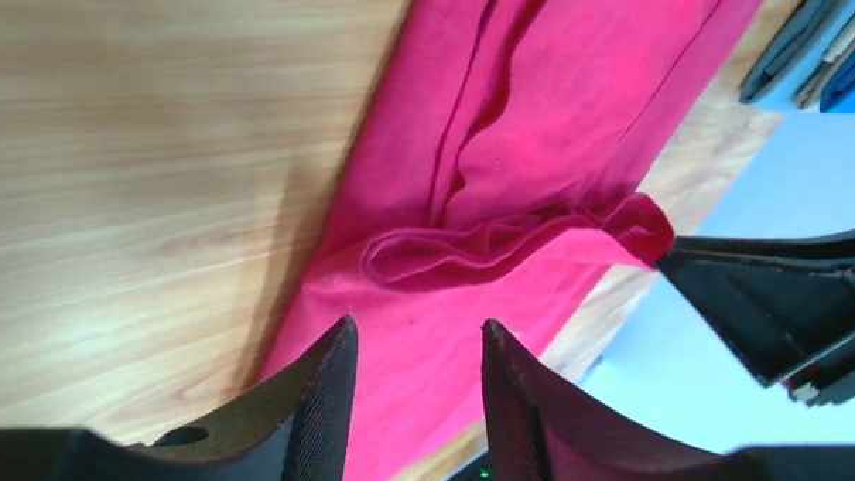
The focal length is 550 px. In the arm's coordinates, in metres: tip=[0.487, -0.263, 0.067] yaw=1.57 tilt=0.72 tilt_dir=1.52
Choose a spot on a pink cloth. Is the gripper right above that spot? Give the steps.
Pink cloth: at (564, 36)
Where the gripper would land: (318, 228)
Offset right in the picture: about 0.096 m
Offset up in the picture: about 0.033 m
Picture right, in the arm's axes = (cos(yaw), sin(yaw)) = (cos(1.57), sin(1.57)) = (0.001, 1.000)
Picture up, in the arm's axes = (-sin(yaw), cos(yaw)) = (-1.000, 0.001)
Move = offset right * picture right + offset up * picture up = 0.096 * (0.001, 1.000) + 0.033 * (-1.000, 0.001) = (-0.033, 0.096) m
Target = tip + move = (0.487, -0.263) + (-0.033, 0.096) = (0.454, -0.167) m
Distance to move = sqrt((-0.033)^2 + 0.096^2) = 0.102 m
Lined up (within 0.02 m)? 0.102 >= 0.02, so no
